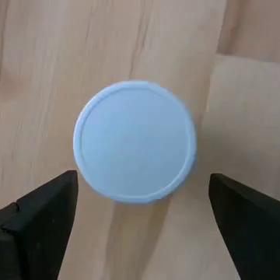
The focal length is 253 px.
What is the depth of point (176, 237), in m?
0.141
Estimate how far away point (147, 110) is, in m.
0.080
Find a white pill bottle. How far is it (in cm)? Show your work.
Pixel: (134, 141)
Opposite edges: (73, 142), (196, 142)
Span in pixels = 196 − 73 = 123 px
Real span ≈ 3.9 cm
Distance = focal length × real span ÷ span in pixels = 253 × 3.9 ÷ 123 = 8.0 cm
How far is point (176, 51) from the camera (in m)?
0.141
